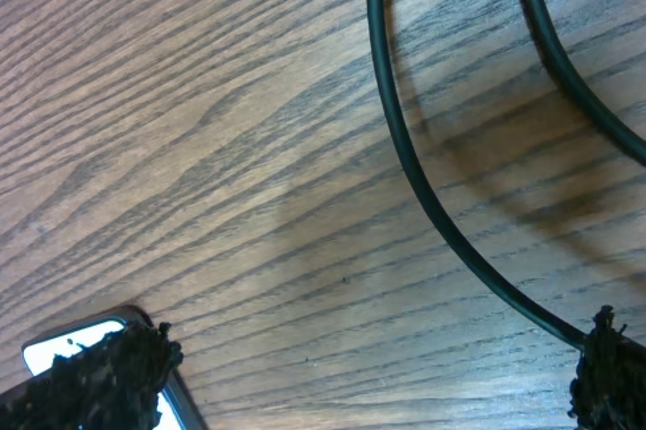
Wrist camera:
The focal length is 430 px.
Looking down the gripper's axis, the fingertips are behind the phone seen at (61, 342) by 0.070 m.
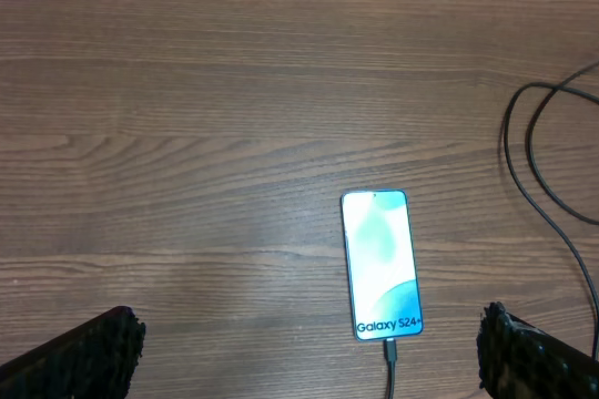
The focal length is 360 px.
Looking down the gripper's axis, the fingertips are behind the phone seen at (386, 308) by 0.220 m.
